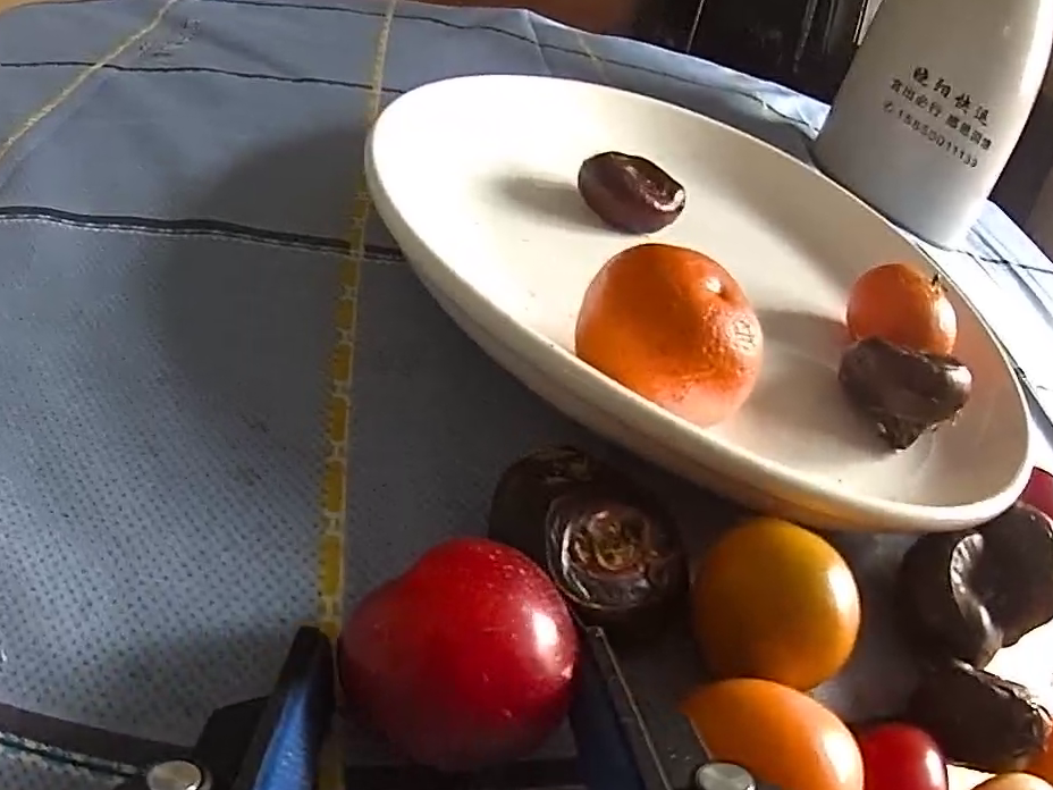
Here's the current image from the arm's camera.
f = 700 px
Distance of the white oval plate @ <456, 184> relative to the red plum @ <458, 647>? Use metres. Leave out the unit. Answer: 0.187
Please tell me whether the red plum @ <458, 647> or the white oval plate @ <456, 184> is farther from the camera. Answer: white oval plate
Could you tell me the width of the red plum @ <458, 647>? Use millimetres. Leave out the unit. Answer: 36
